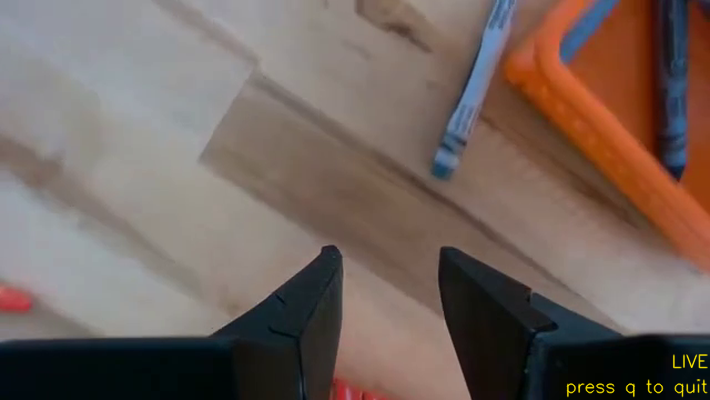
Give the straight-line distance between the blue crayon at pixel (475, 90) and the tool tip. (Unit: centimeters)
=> 6.5 cm
